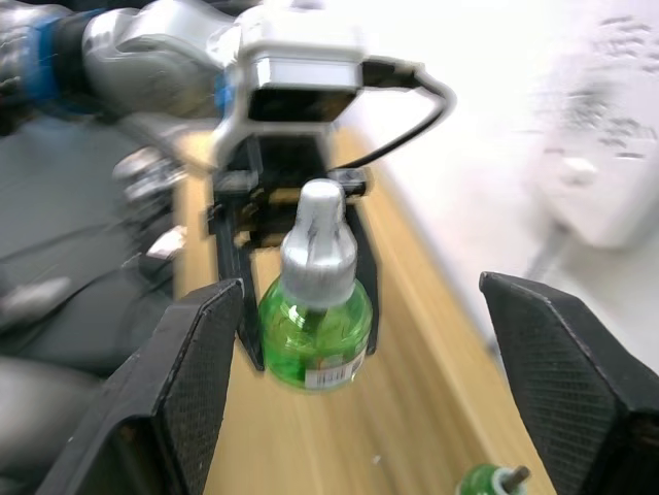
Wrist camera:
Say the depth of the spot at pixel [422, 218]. 55.3 cm
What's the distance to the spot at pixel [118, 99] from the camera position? 25.0 cm
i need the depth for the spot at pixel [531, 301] 8.2 cm
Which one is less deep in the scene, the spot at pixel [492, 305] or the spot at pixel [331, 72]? The spot at pixel [492, 305]
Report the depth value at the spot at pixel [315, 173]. 18.9 cm
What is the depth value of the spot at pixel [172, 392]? 6.1 cm
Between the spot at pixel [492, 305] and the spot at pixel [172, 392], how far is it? 8.0 cm
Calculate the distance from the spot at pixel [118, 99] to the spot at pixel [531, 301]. 26.3 cm
